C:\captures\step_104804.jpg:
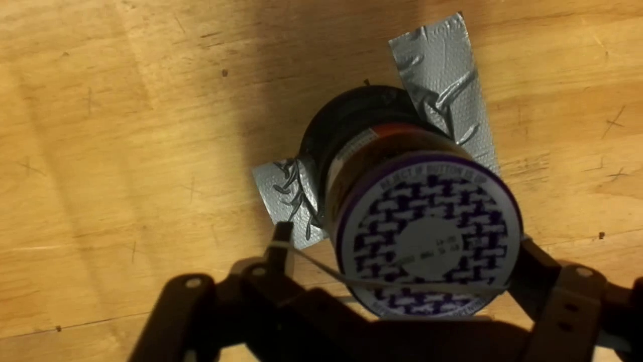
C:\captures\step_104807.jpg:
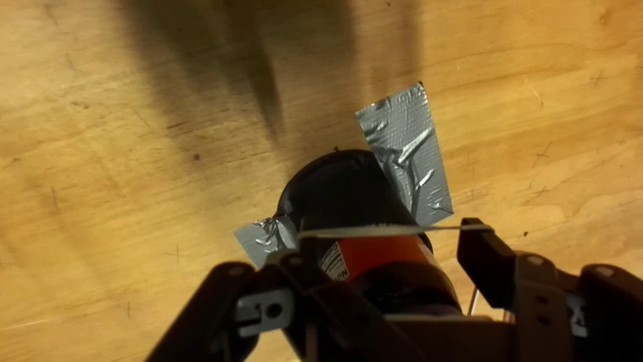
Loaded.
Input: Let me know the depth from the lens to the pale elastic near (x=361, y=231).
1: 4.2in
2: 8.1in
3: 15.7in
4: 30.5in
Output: 2
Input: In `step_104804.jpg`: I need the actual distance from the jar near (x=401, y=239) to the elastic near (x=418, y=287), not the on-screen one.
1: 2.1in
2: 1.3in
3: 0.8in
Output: 3
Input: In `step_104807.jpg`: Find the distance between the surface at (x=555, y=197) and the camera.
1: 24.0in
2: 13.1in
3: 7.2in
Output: 2
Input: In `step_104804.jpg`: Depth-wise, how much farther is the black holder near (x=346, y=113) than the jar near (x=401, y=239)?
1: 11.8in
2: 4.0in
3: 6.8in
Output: 2
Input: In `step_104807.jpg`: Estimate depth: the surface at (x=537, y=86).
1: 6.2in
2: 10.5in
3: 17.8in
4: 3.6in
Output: 2
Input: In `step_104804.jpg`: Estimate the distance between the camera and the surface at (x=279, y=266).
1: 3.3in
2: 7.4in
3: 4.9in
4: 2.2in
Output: 3
